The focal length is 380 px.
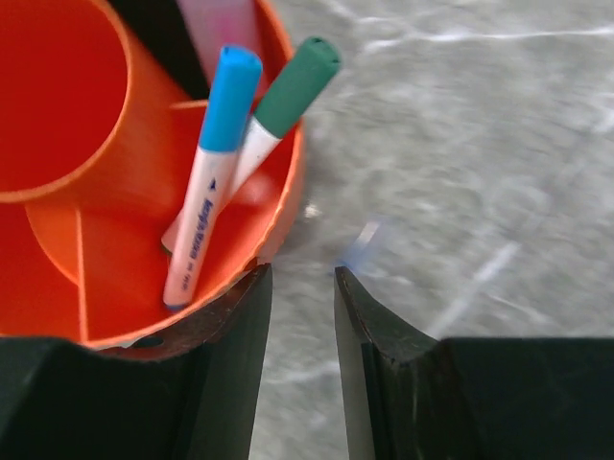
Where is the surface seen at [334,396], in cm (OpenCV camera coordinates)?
(1.1, 9.7, 21.5)

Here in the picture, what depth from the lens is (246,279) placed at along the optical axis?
0.127 meters

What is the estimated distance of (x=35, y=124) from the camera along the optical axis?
140 mm

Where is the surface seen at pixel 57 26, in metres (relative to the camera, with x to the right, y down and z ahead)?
(-0.086, -0.068, 0.125)

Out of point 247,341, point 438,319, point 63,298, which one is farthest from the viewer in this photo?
point 438,319

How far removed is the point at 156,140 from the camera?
0.124 m

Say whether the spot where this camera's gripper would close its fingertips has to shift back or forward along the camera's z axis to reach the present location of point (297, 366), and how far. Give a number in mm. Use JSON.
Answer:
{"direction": "forward", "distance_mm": 66}

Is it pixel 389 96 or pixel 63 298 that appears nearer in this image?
pixel 63 298

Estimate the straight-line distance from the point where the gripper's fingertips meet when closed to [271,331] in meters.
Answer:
0.080

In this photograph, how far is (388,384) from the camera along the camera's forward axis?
0.048 m

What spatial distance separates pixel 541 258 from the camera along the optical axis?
0.216 meters

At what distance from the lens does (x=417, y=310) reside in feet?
0.708

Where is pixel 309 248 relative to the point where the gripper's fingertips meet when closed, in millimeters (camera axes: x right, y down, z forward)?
(2, -7, 67)

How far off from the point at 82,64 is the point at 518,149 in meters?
0.219

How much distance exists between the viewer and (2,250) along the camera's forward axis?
15.1cm

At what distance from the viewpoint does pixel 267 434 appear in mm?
215

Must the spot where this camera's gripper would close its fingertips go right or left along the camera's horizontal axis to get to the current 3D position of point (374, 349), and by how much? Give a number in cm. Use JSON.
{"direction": "right", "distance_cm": 1.6}

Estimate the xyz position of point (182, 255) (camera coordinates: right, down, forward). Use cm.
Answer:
(-4.8, 1.0, 13.7)

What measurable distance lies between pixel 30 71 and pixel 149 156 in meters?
0.058

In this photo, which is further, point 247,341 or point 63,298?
point 63,298

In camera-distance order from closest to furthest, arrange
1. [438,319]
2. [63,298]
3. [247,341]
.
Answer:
[247,341], [63,298], [438,319]

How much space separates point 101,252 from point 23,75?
70 millimetres

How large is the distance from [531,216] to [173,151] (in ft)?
0.640

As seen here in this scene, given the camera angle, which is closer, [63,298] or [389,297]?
[63,298]

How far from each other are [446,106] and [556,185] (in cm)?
7.9

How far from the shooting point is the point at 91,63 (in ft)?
0.440

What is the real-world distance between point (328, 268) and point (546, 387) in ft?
0.607
